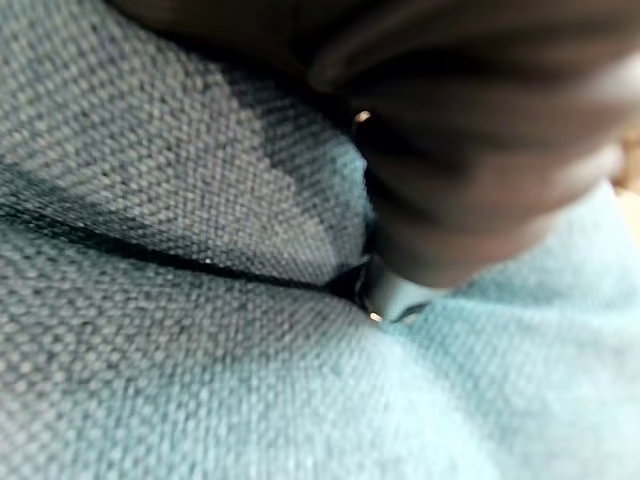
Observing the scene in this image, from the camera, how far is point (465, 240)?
0.210 feet

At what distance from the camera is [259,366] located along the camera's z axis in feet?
0.231

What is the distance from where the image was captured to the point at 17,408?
2.16 inches

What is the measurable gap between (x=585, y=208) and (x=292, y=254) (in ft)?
0.252

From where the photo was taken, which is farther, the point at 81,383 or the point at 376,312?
the point at 376,312

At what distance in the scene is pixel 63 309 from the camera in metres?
0.065

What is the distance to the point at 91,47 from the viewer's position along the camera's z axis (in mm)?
61

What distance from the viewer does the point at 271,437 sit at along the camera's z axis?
0.067m

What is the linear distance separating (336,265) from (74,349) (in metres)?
0.057

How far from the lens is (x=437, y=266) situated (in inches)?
2.83

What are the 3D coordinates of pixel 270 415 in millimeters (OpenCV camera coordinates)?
(-12, 34, 68)

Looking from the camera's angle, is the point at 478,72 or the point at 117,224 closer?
the point at 478,72

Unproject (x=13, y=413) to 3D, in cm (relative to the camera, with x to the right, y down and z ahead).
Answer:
(-5.5, 2.7, 5.4)

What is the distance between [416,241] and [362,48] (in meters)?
0.038

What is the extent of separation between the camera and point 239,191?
6.8 cm

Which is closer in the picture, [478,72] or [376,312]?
[478,72]

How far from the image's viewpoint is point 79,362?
0.061 m

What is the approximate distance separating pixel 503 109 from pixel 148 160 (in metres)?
0.066

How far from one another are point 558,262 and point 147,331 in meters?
0.101

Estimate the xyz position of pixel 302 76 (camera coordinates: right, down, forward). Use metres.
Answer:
(-0.005, -0.039, 0.066)

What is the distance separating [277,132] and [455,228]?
0.043 metres
